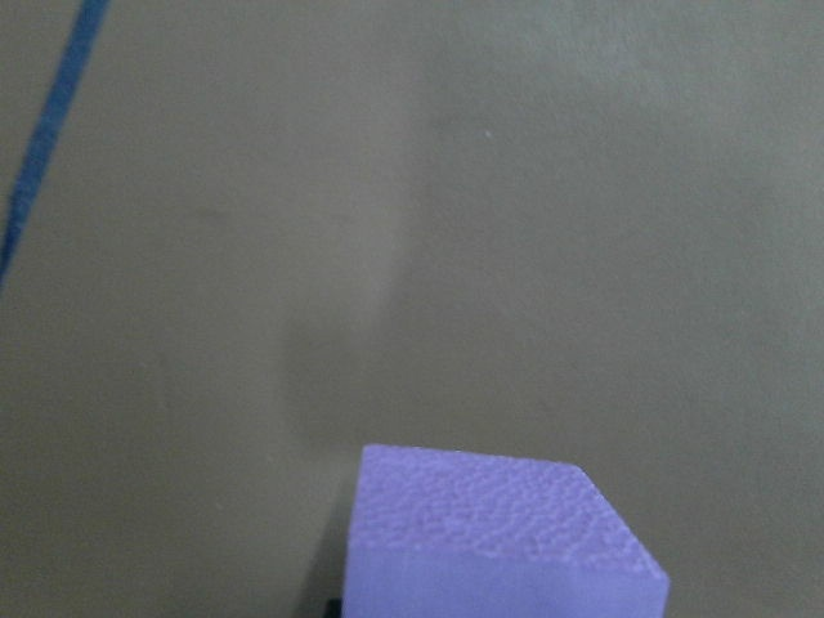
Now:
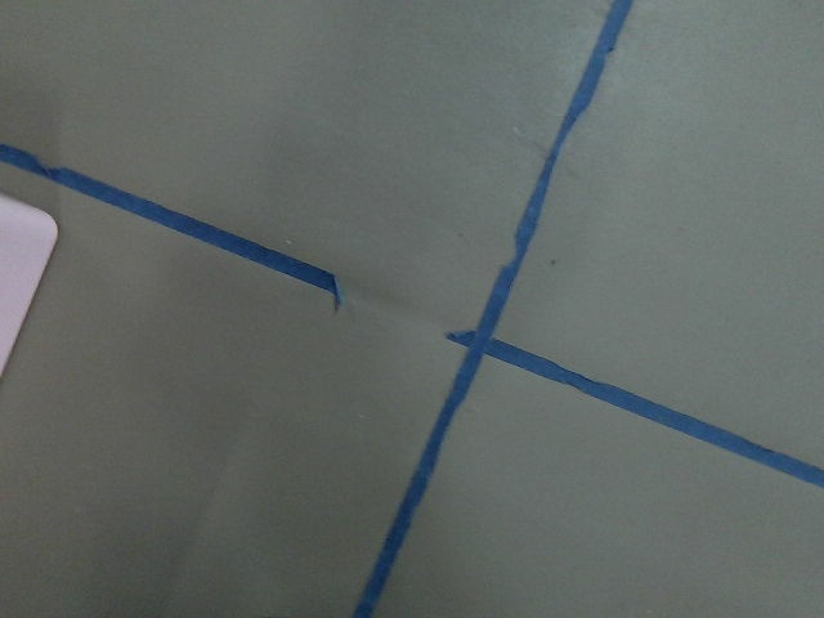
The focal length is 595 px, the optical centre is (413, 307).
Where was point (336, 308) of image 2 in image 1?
out of view
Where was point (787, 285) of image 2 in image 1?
out of view
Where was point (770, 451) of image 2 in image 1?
out of view
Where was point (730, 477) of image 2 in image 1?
out of view
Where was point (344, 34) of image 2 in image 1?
out of view
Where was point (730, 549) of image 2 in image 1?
[615, 36]
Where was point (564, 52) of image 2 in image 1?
out of view
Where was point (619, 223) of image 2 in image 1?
out of view
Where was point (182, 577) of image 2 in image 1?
out of view
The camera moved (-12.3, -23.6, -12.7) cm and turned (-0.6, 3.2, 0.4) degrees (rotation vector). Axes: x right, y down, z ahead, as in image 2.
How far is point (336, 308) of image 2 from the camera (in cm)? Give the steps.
In image 1: out of view, so can't triangulate
Estimated depth ≈ 33.7 cm
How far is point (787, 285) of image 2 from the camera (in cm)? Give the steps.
In image 1: out of view, so can't triangulate
Estimated depth ≈ 33.5 cm
